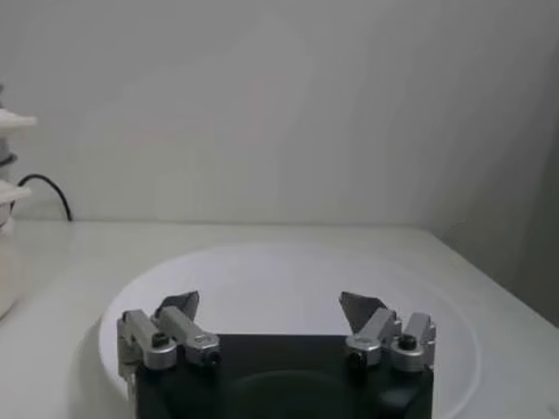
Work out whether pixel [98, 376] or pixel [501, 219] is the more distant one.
Pixel [501, 219]
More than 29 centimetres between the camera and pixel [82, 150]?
Yes
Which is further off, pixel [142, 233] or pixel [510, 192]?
Pixel [510, 192]
